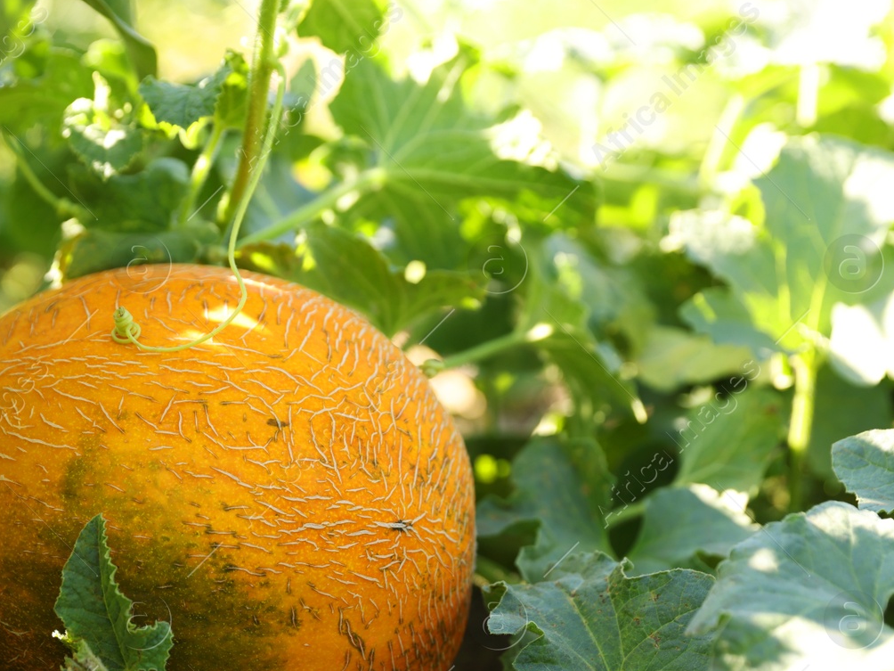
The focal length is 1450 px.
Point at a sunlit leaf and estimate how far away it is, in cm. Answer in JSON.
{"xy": [605, 634], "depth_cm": 49.2}
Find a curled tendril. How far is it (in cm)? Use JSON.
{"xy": [126, 318], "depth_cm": 50.2}
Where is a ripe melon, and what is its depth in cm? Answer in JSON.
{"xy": [196, 504], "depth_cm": 48.5}
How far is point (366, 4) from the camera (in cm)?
61.1
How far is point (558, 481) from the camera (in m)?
0.63
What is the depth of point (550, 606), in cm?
49.6
